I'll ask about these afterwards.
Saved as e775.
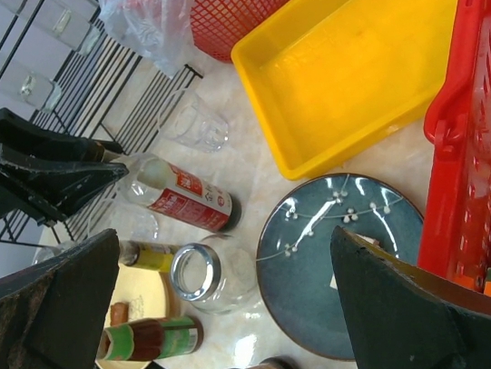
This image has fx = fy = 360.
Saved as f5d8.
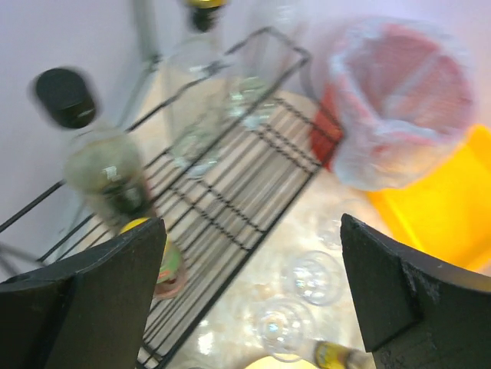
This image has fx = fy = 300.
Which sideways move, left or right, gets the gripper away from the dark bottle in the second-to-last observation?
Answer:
right
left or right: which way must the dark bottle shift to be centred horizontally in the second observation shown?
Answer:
right
